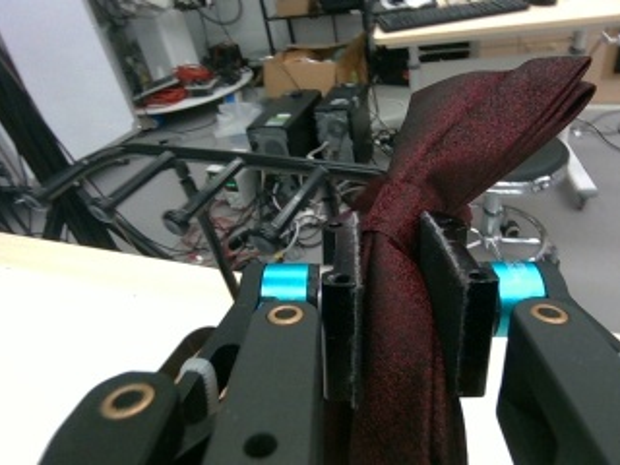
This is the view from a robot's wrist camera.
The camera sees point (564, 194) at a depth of 1.50 m.
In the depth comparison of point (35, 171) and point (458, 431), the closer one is point (458, 431).
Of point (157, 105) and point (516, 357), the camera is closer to point (516, 357).
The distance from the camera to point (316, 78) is 2.37 m.
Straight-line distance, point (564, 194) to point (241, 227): 1.24 m.
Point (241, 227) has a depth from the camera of 1.67 m.
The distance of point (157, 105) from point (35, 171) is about 1.46 m.
